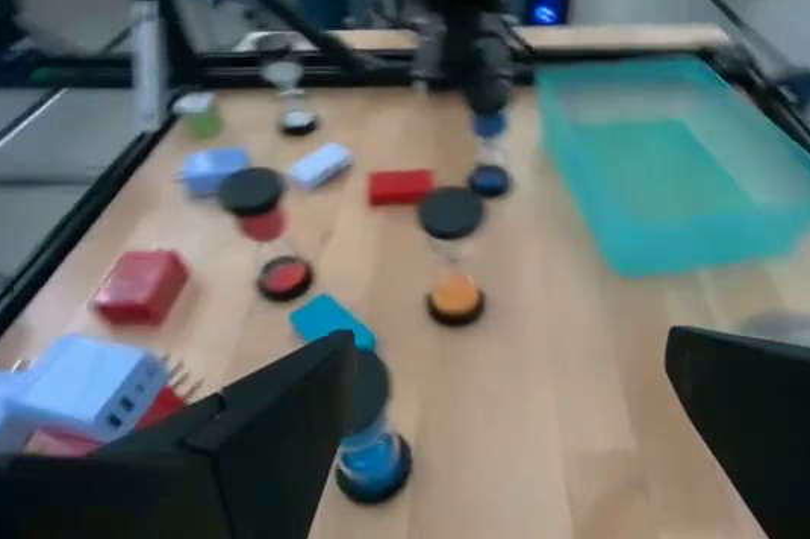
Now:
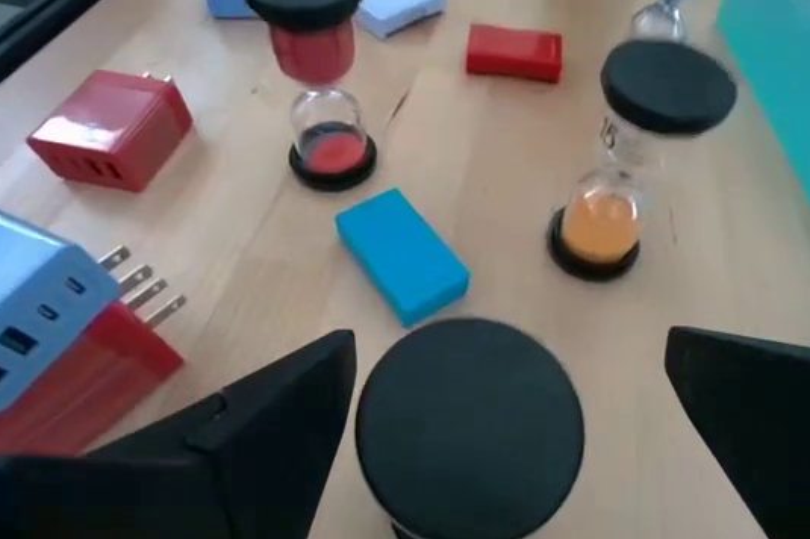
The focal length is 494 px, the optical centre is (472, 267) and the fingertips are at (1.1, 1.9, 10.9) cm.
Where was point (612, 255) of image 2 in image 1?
[464, 309]
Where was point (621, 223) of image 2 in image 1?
[464, 288]
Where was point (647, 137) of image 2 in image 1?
[446, 242]
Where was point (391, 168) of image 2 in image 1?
[322, 279]
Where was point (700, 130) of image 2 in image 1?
[464, 235]
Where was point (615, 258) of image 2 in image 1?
[467, 310]
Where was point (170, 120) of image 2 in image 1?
[176, 275]
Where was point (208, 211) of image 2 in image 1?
[207, 328]
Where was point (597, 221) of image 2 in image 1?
[450, 290]
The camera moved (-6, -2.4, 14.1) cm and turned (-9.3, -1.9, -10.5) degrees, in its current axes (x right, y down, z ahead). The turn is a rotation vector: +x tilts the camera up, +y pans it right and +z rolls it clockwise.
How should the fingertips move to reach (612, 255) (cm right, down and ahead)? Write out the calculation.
Match in image 1: (464, 309)
Lens distortion: small
With the camera's turn undone = (464, 309) rotated by (9.3, 1.9, 10.5) degrees = (480, 228)
Shift in x = 480 − 612 = -132 px
Pixels from centre = 480 − 472 = 8 px
Depth = (focal length × move right − pixels from centre × move ahead) / shift = (494 × (-6) − 8 × 14.1) / (-132) = (-2964 − 112.8) / (-132) = -3076.8 / (-132) = 23.3 cm
Right of the camera = (x − centre x) × depth / focal length = (612 − 472) × 23.3 / 494 = 6.6 cm
Down from the camera = (y − centre y) × depth / focal length = (255 − 267) × 23.3 / 494 = -0.6 cm
Offset = (right, down, depth) − fingertips = (6.6, -0.6, 23.3) − (1.1, 1.9, 10.9) = (5.5, -2.5, 12.4) cm
Is that point where the fingertips would close? no
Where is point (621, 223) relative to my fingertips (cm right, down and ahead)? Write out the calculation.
Match in image 1: (464, 288)
Lens distortion: small
With the camera's turn undone = (464, 288) rotated by (9.3, 1.9, 10.5) degrees = (484, 208)
Shift in x = 484 − 621 = -137 px
Pixels from centre = 484 − 472 = 12 px
Depth = (focal length × move right − pixels from centre × move ahead) / shift = (494 × (-6) − 12 × 14.1) / (-137) = (-2964 − 169.2) / (-137) = -3133.2 / (-137) = 22.9 cm
Right of the camera = (x − centre x) × depth / focal length = (621 − 472) × 22.9 / 494 = 6.9 cm
Down from the camera = (y − centre y) × depth / focal length = (223 − 267) × 22.9 / 494 = -2.0 cm
Offset = (right, down, depth) − fingertips = (6.9, -2.0, 22.9) − (1.1, 1.9, 10.9) = (5.8, -3.9, 12.0) cm
Is that point where the fingertips would close? no
